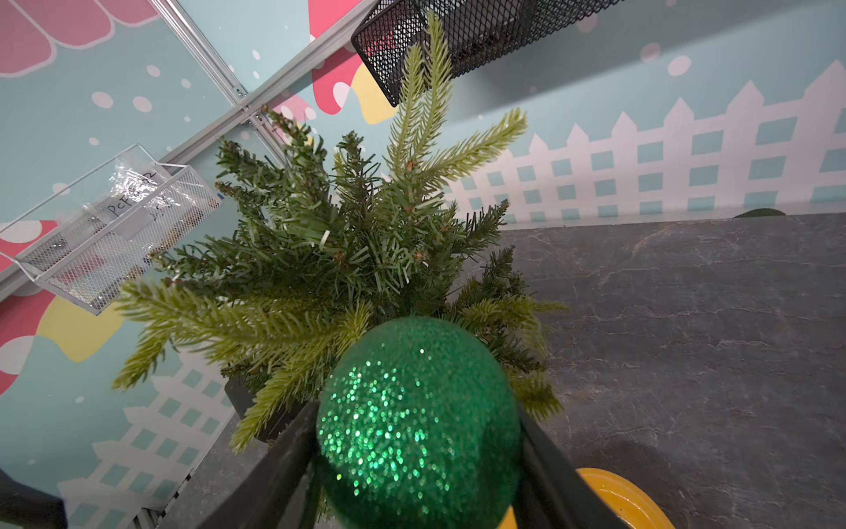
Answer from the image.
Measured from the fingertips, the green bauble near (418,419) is 28 mm away.
